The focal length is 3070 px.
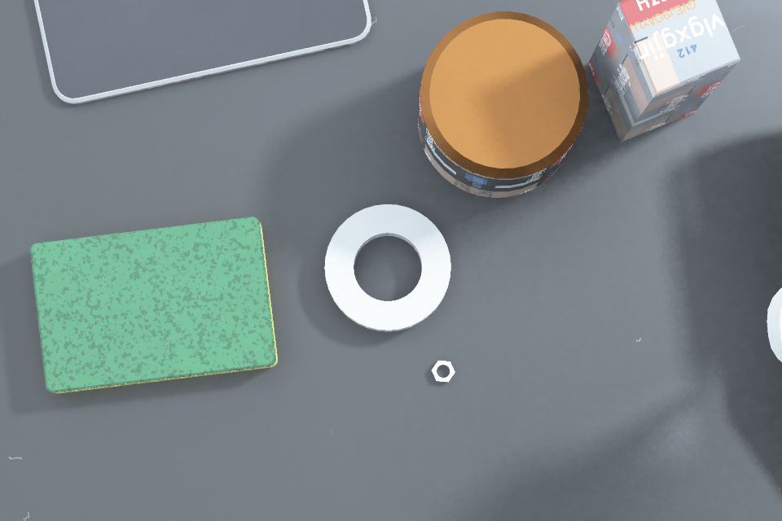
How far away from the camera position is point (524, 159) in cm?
134.3

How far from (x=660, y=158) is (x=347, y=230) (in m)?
0.153

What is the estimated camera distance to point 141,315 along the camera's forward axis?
4.672ft

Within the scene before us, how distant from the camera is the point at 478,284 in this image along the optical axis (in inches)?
57.08

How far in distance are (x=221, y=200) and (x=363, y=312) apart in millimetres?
88

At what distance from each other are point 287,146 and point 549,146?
6.37 inches

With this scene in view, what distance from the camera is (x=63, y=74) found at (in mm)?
1448

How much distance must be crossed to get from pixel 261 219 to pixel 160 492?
0.450 ft

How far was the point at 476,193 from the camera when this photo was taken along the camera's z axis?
143.6 centimetres

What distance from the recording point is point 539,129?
4.409ft

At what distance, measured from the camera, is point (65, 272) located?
4.676ft

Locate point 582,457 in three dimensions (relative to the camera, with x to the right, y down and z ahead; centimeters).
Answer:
(9.0, 9.3, 144.5)

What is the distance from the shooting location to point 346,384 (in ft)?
4.747

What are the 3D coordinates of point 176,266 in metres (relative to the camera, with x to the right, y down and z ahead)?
(-0.100, 0.003, 1.425)
